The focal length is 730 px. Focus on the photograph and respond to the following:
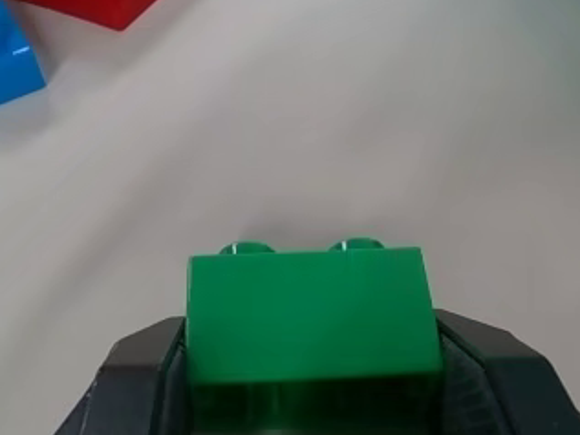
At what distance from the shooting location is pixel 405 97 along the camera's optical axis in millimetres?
141

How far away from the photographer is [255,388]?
84 millimetres

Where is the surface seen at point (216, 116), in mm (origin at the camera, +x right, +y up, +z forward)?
(-14, 19, 140)

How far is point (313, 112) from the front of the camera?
0.458ft

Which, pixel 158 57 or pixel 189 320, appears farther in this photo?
pixel 158 57

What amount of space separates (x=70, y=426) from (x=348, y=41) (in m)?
0.11

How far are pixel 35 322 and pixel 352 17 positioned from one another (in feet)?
0.30

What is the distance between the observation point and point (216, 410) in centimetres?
8.9

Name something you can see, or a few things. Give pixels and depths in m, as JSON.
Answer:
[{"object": "green block", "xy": [311, 315], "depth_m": 0.087}]

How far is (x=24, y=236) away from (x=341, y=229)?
53 millimetres

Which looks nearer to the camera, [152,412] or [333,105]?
[152,412]

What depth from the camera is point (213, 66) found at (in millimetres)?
150

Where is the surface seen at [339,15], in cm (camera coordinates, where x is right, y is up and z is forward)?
(1.0, 4.3, 15.8)

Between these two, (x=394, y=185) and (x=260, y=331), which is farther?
(x=394, y=185)

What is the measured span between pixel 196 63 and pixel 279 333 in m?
0.08

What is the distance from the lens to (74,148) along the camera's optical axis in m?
0.14

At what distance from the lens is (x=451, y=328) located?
0.09 m

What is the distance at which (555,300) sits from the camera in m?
0.11
